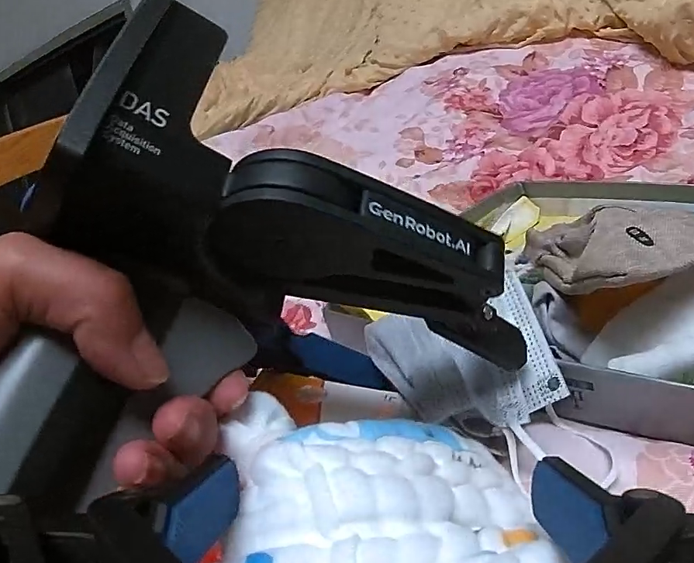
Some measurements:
(1) The mask at pixel <456, 378> is less than 20 inches from camera, true?
Solution: yes
(2) farther from camera: the white quilted cloth at pixel <378, 517> or point <544, 208>?
Solution: point <544, 208>
(3) what is distance of point <140, 393> to the camera
(in inches) Round it. Leave out the unit.
Solution: 6
(4) Tell me how far into the scene point <226, 262> sits, measured from the camera. (in inches) Round it. Leave out the unit.
Solution: 7
(5) Is the camera more than 70 inches away from point <212, 100>?
Solution: no
(6) How far back from the lens is point <242, 22> in inches? Round it. Leave out the unit.
Solution: 55
(7) What's the distance to point <195, 334> from the camera position in inches? Round it. Leave out the unit.
Solution: 7
(8) Can you tell how far point <281, 250> is from the camera in inches? Round it. Leave out the unit.
Solution: 6
